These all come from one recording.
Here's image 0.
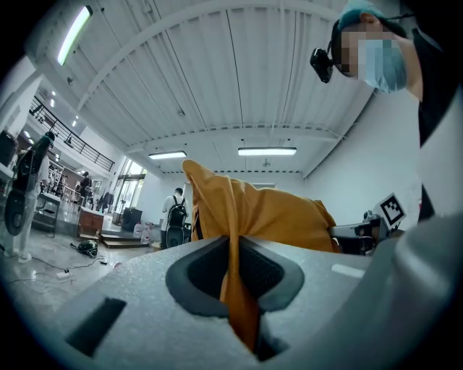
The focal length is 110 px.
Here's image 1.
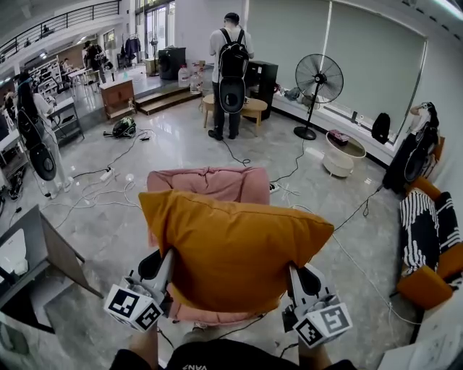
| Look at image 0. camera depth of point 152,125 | 1.98 metres |
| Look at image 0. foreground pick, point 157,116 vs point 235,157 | point 157,116 |
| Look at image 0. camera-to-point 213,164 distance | 3.51 metres |
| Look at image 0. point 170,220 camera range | 1.79 metres |
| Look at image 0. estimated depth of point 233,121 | 1.93 metres |
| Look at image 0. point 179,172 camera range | 4.25 metres |
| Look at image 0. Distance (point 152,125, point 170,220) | 2.11 metres |
